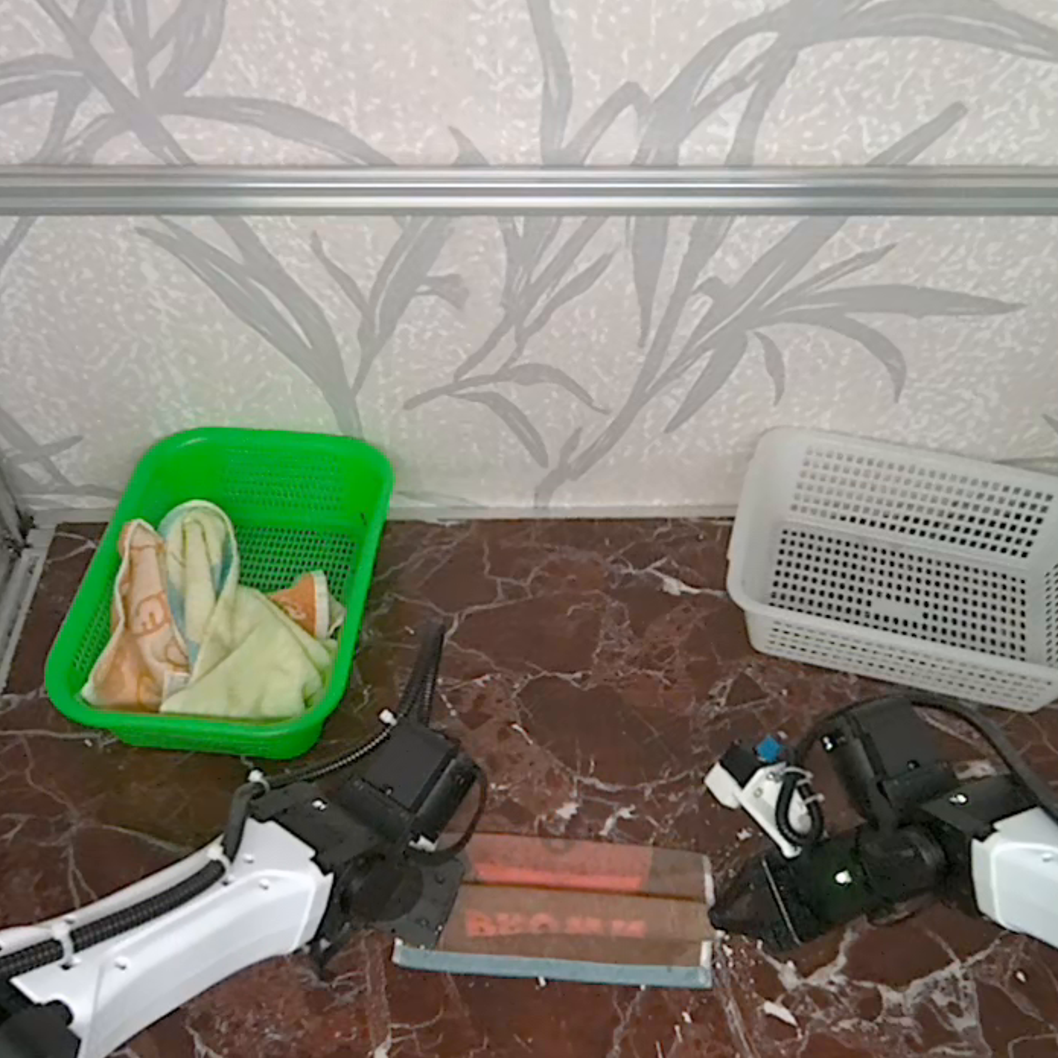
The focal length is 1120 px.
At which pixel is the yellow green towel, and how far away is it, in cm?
(248, 655), 103.8 cm
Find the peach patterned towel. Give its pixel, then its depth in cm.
(143, 656), 103.4 cm
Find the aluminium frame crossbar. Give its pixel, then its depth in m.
(486, 189), 0.967 m
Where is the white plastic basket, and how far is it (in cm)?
(997, 583), 117.5 cm
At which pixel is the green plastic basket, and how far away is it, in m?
(219, 606), 1.066 m
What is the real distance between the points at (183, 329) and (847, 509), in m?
0.713
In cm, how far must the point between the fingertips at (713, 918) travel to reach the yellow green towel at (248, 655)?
47.6
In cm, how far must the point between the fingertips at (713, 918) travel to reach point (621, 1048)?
12.6
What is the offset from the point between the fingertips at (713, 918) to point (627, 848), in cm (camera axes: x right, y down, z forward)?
-5.3, -3.0, 11.5
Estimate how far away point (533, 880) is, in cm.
94.7
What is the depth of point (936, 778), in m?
0.721
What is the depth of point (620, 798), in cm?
101.6
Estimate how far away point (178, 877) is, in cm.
55.3
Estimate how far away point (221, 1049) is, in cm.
87.2
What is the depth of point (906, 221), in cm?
102.2
